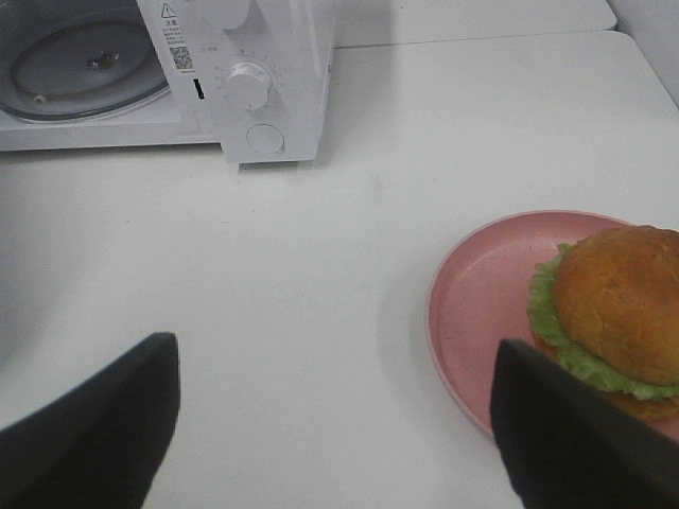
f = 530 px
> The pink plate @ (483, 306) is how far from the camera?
396 mm
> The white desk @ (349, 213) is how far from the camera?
485 mm
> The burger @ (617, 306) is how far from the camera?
293 mm
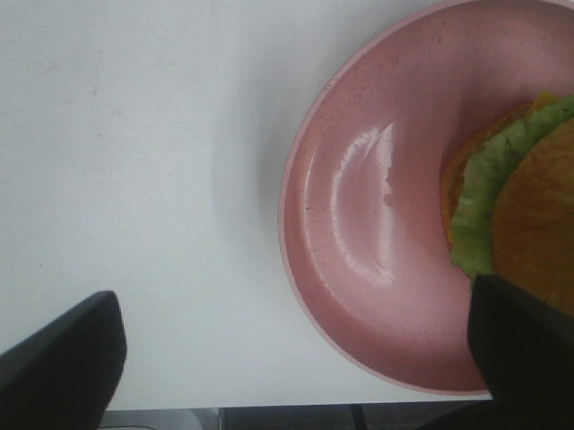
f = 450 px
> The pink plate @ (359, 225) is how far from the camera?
245 mm
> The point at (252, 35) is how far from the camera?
221 mm
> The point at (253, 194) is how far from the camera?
237 mm
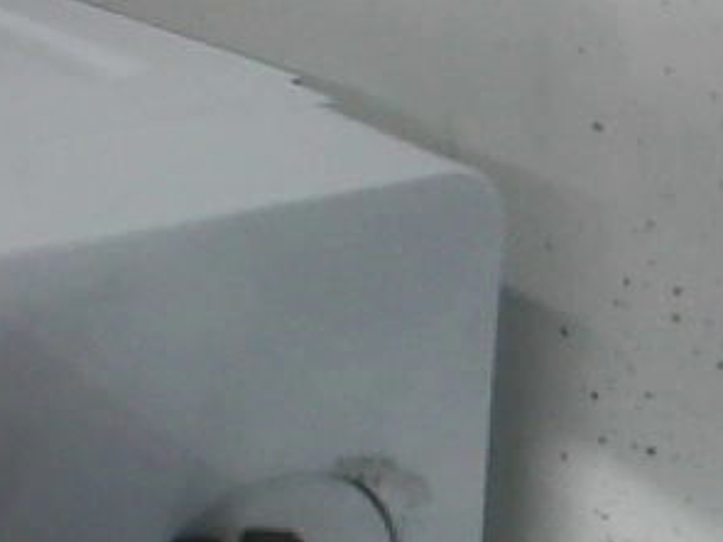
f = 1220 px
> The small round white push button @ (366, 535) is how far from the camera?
124 mm
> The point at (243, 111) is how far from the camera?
148 mm
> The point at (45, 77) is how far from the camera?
163 mm
